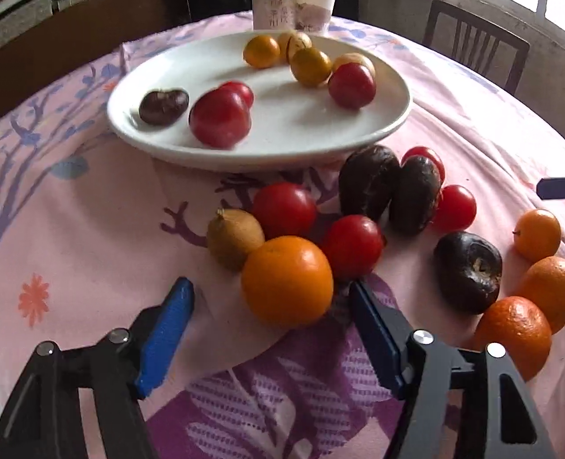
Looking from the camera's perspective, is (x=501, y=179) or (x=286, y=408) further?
(x=501, y=179)

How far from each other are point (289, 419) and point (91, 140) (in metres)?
0.259

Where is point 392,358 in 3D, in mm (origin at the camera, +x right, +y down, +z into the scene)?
(33, 39, 71)

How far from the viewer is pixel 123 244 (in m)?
0.135

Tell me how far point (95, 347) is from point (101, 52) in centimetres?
108.5

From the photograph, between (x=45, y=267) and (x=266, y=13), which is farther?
(x=266, y=13)

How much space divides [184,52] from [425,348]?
33.3cm

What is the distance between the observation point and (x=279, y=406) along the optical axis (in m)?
0.096

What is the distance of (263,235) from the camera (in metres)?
0.121

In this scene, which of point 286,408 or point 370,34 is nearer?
point 286,408

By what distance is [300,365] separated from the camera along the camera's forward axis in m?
0.107

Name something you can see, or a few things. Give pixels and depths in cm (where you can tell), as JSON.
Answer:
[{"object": "white plate", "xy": [283, 145]}, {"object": "kiwi", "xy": [234, 238], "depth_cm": 11.4}, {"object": "chair", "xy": [474, 46], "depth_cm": 55.6}]

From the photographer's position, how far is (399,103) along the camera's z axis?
0.182m

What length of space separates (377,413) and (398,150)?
0.585ft

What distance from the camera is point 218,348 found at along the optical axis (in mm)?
110

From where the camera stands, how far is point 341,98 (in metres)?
0.200

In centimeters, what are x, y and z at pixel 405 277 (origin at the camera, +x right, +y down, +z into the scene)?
(6.4, 2.6, 13.1)

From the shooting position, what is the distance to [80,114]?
0.758ft
